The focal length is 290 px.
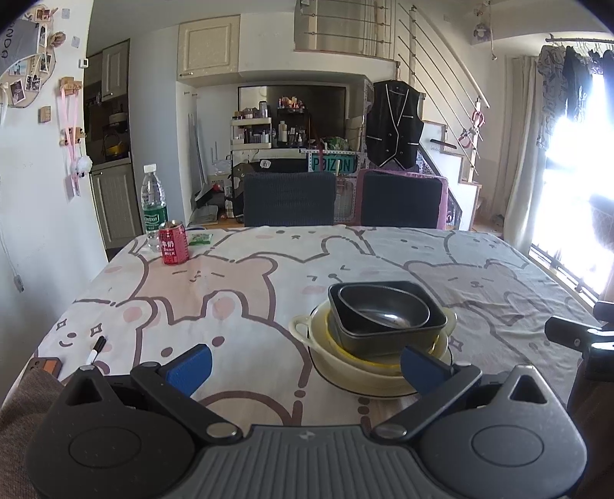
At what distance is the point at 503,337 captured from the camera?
0.412m

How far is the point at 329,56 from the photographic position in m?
1.620

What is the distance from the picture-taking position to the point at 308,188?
1.132 m

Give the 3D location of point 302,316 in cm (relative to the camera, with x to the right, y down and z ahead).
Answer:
(-0.5, 5.9, 46.4)

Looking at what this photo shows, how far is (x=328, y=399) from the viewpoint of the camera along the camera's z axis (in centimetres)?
32.7

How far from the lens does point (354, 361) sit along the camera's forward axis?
0.983 feet

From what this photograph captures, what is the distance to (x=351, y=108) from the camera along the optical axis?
2218mm

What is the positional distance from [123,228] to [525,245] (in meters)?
4.007

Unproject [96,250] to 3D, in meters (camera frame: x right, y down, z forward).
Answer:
(-0.991, -0.141, 1.094)

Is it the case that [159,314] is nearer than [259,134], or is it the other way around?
[159,314]

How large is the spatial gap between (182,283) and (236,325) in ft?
0.610

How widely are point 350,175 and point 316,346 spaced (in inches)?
81.32

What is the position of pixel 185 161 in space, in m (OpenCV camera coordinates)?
(-1.004, -0.992, 2.094)

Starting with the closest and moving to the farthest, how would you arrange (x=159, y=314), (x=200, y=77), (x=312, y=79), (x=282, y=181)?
(x=159, y=314)
(x=282, y=181)
(x=200, y=77)
(x=312, y=79)

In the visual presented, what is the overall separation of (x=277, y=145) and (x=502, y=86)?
264.6 cm

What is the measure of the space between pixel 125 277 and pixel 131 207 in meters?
2.007

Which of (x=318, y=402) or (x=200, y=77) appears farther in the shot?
(x=200, y=77)

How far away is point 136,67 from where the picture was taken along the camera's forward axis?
1.484m

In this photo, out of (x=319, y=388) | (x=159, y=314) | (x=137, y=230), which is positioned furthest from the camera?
(x=137, y=230)

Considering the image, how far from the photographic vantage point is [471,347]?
39.8 cm

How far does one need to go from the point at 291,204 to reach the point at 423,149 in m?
1.542

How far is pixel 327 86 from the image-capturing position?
215.4 cm

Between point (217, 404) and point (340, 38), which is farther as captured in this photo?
point (340, 38)
